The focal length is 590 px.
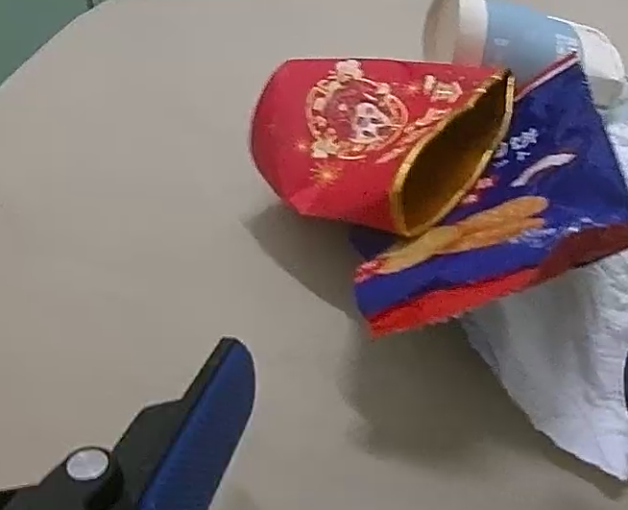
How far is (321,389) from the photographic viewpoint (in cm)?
16.7

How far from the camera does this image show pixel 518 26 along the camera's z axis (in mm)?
218

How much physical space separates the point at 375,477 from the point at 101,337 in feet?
0.341

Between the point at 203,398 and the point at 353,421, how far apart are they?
0.068 metres

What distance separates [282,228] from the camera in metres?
0.223

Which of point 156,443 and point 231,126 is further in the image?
point 231,126

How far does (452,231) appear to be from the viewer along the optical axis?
157mm

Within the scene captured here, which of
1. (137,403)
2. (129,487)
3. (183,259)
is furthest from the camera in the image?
(183,259)

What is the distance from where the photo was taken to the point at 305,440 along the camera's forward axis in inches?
6.11

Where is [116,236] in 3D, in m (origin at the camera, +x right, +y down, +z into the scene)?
(-0.081, -0.006, 0.231)

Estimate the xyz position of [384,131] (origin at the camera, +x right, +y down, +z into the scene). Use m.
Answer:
(0.023, -0.040, 0.189)

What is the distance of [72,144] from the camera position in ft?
0.964

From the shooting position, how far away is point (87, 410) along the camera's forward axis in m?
0.170

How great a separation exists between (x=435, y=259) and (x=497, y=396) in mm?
45

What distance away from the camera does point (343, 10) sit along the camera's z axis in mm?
388

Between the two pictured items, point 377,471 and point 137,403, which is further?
point 137,403

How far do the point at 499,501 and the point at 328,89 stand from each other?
0.475ft

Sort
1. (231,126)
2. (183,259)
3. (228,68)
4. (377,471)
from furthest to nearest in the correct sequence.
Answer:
(228,68)
(231,126)
(183,259)
(377,471)

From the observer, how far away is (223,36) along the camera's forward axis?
0.380 metres

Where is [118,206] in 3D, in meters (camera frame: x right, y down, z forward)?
(-0.086, -0.019, 0.247)

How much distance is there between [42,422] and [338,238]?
122 mm

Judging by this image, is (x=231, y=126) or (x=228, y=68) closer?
(x=231, y=126)

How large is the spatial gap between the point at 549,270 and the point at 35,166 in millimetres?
260
